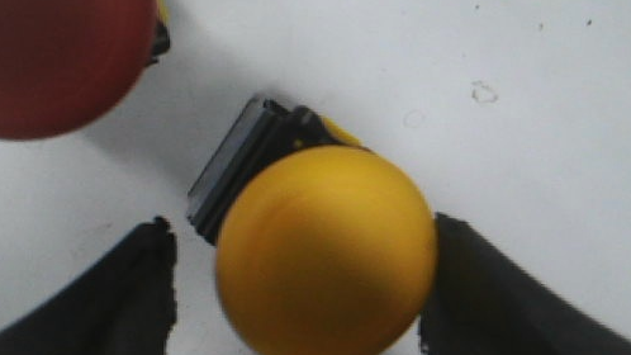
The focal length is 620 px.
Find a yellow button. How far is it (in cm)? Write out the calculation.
Pixel: (327, 255)
Endpoints: (217, 258), (436, 258)
Size in the image = 436 - 217 = 219 px
Real size: about 3.8 cm
Distance from the camera = focal length * real size / size in the image = 620 * 3.8 / 219 = 10.8 cm
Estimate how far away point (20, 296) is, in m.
0.17
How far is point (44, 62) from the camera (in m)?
0.09
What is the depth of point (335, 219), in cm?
10.3
